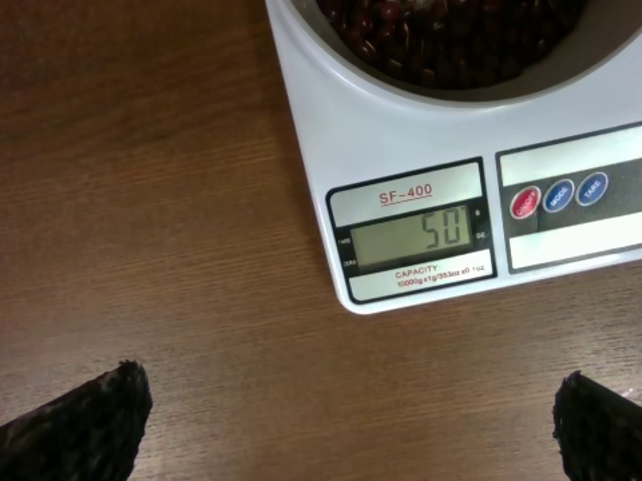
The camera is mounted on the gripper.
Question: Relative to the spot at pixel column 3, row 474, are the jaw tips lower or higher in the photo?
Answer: In the photo, the jaw tips appear higher than the spot at pixel column 3, row 474.

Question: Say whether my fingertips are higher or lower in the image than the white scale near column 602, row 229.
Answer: In the image, the fingertips appear lower than the white scale near column 602, row 229.

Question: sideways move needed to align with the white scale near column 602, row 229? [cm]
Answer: The off-center distance of the white scale near column 602, row 229 from the gripper centerline is 10.8 centimeters right.

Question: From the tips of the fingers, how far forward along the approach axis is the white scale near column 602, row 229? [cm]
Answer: The forward distance from the fingertips along the gripper's pointing direction to the white scale near column 602, row 229 is 10.4 centimeters.

